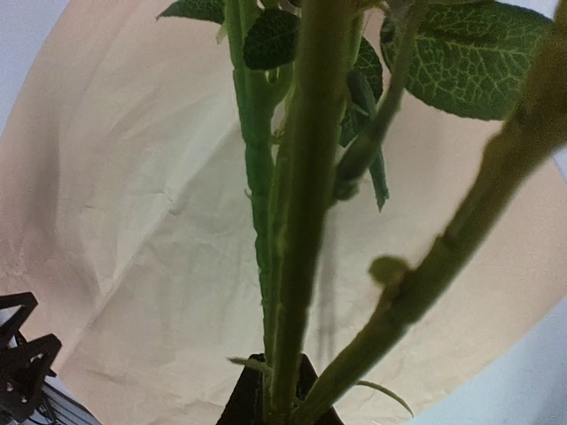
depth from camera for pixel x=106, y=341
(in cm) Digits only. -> 27.9
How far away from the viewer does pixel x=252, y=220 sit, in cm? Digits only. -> 21.0
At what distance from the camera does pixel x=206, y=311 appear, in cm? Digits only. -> 23.5
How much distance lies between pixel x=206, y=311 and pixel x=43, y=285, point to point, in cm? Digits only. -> 24.2
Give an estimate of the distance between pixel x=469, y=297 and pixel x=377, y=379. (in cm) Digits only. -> 9.6
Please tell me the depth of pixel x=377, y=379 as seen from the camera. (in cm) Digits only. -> 20.9
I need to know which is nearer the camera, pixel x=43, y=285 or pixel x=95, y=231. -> pixel x=95, y=231
